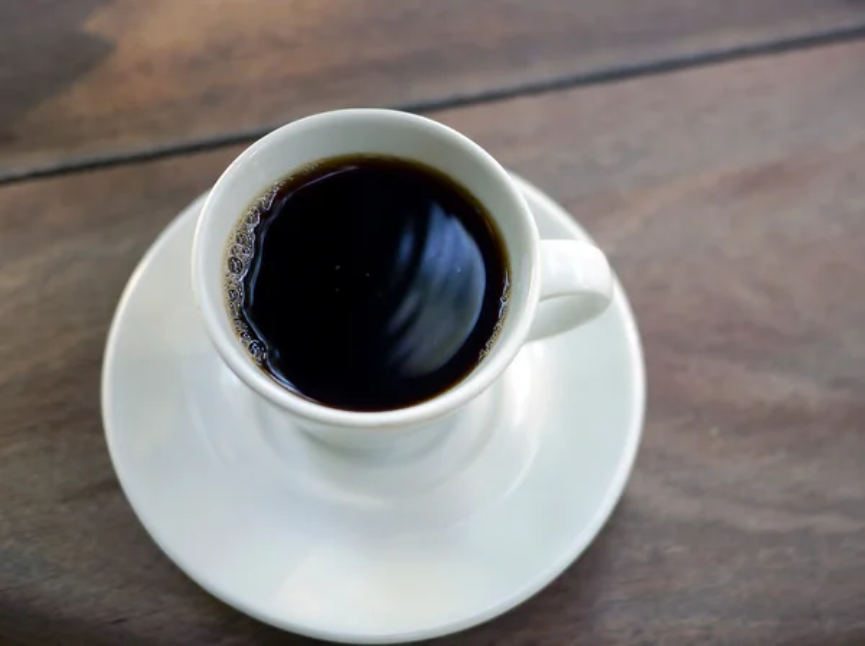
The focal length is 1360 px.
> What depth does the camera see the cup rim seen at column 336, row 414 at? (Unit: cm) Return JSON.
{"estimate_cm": 31.5}
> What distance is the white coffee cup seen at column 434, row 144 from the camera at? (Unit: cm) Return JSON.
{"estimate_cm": 35.0}
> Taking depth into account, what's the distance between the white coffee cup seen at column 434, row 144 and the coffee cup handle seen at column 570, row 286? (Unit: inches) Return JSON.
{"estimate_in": 2.1}
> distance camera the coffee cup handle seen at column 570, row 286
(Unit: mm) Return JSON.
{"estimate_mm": 332}
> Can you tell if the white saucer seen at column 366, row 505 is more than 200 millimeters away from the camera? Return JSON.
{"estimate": true}
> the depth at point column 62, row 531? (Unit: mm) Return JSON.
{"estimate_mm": 361}
